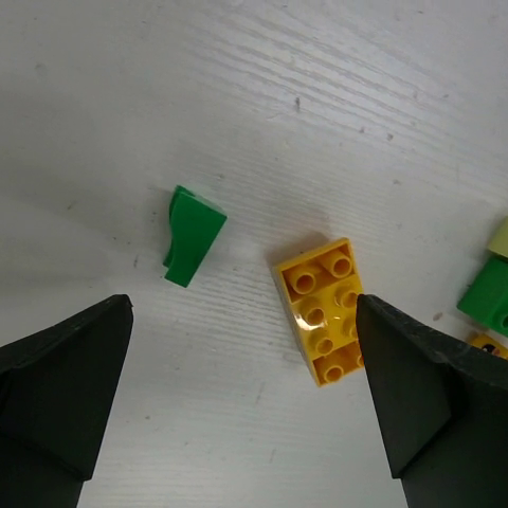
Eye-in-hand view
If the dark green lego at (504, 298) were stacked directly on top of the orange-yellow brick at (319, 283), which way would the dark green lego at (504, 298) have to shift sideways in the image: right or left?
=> left
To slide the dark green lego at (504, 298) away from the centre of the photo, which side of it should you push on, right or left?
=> left
